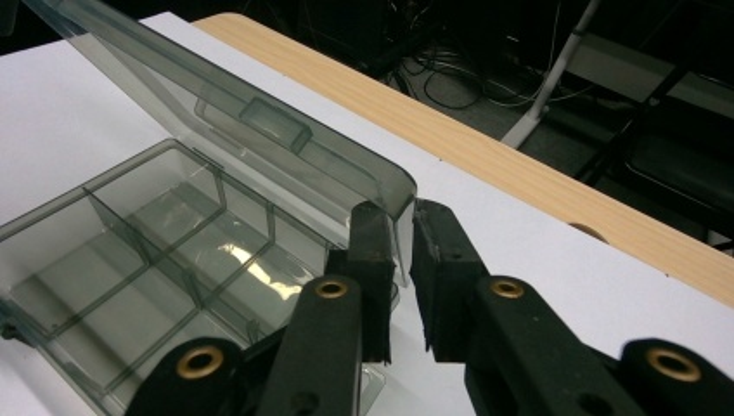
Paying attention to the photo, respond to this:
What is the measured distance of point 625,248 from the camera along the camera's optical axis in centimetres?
34.0

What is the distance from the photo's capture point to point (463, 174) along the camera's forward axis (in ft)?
1.128

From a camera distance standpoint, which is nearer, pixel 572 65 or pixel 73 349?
pixel 73 349

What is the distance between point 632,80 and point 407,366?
4.883 ft

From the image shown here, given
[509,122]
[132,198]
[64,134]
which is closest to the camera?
[132,198]

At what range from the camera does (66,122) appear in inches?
12.61

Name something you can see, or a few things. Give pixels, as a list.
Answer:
- lid (217, 94)

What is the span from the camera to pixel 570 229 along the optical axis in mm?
312

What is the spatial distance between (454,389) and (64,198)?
0.846 feet

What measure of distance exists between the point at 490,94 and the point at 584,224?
1.441 metres

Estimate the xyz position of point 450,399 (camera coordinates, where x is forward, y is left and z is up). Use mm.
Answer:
(215, -48, -110)

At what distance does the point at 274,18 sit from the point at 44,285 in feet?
4.462

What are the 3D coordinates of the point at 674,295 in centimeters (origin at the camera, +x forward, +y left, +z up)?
(28.0, -23.1, -6.6)

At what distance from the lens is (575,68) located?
1.370 m

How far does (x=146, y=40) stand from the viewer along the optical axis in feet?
0.431

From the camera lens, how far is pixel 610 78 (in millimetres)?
1324

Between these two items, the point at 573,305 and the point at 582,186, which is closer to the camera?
the point at 573,305

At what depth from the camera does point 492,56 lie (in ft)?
5.911
